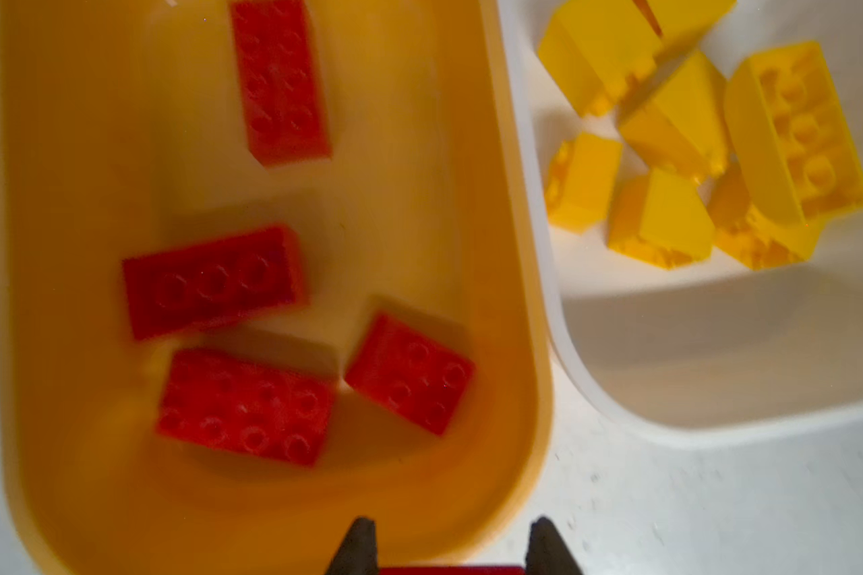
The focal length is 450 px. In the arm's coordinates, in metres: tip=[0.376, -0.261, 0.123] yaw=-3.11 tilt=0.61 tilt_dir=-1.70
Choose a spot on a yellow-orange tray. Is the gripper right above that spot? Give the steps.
Yellow-orange tray: at (50, 235)
Spot straight below the gripper: (449, 536)
Gap right in the picture ≈ -0.127 m
Gap up in the picture ≈ 0.071 m
Picture right, in the arm's axes = (cos(yaw), sin(yaw)) = (cos(-3.11), sin(-3.11)) = (-1.000, -0.032)
Picture up, in the arm's axes = (-sin(yaw), cos(yaw)) = (0.032, -1.000)
Move = gap right * picture right + gap up * picture up = -0.127 * (-1.000, -0.032) + 0.071 * (0.032, -1.000) = (0.129, -0.067) m
Target = tip + move = (0.376, -0.261) + (0.129, -0.067) = (0.505, -0.328) m
Length of the move = sqrt(0.129^2 + (-0.067)^2) = 0.145 m
Lined up (within 0.02 m)? 0.145 >= 0.02, so no
